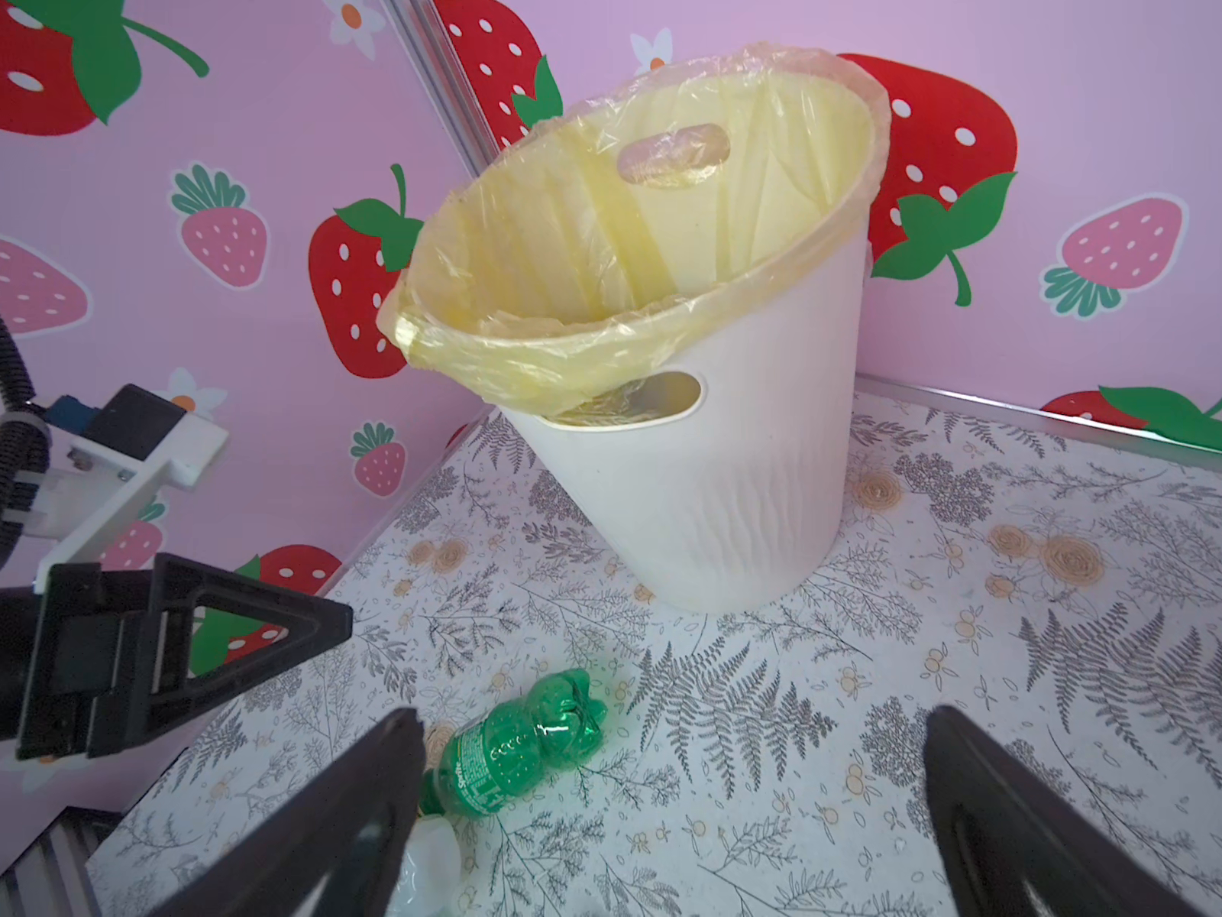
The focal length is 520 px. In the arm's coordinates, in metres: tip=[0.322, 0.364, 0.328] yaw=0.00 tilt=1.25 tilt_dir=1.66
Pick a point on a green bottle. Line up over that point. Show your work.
Green bottle: at (537, 733)
Where the gripper would land: (797, 904)
Gap right in the image: about -0.158 m
Gap up in the image: about 0.085 m
Image right, in the arm's axes = (cos(yaw), sin(yaw)) = (cos(0.00), sin(0.00)) = (1.000, 0.000)
Image up, in the arm's axes = (-sin(yaw), cos(yaw)) = (0.000, 1.000)
Move = gap right * image right + gap up * image up = -0.158 * (1.000, 0.000) + 0.085 * (0.000, 1.000) = (-0.158, 0.085) m
Goal = tip + move = (0.322, 0.364) + (-0.158, 0.085) = (0.164, 0.449) m
Length of the move = sqrt((-0.158)^2 + 0.085^2) = 0.179 m
Lined up before moving (within 0.02 m)? 0.179 >= 0.02, so no
